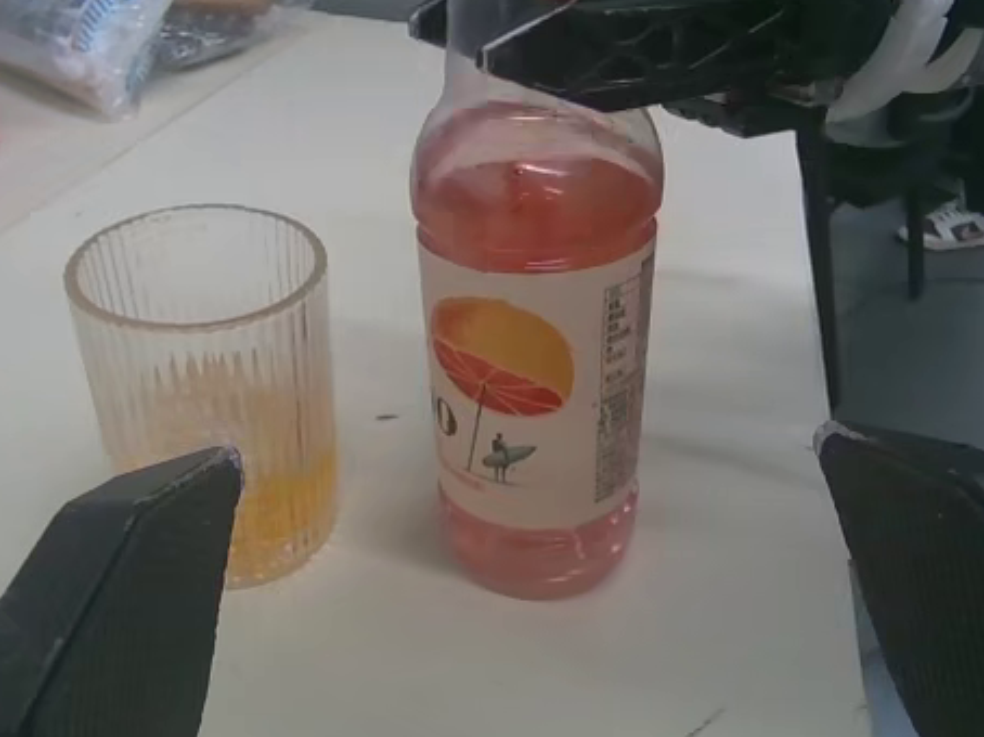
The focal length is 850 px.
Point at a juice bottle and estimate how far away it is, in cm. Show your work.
Location: (532, 185)
Opposite edges: (417, 231), (655, 231)
Size in the image = 655 - 417 = 238 px
Actual size ≈ 5.8 cm
Distance from the camera = focal length × actual size / size in the image = 850 × 5.8 / 238 = 20.7 cm
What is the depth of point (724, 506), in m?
0.287
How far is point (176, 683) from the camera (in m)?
0.078
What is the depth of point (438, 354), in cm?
22.2
